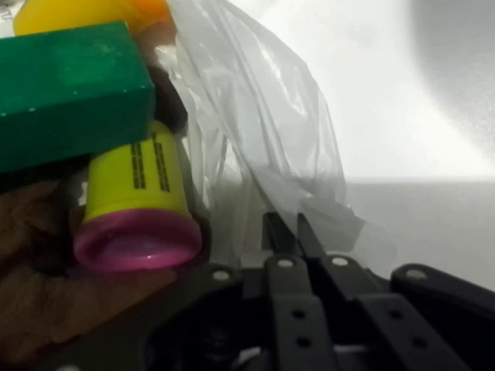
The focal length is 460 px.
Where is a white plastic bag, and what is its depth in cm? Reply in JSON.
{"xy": [259, 142], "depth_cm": 18.5}
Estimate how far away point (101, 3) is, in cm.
17.0
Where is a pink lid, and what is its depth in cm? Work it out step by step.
Pixel: (139, 239)
Edges: (74, 244), (200, 234)
Apparent size = √((200 − 74)² + (244 − 234)²) = 126 px
Real size ≈ 4.9 cm
Distance = focal length × real size / apparent size = 460 × 4.9 / 126 = 17.9 cm
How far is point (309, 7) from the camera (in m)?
0.204
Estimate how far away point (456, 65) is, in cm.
20.2
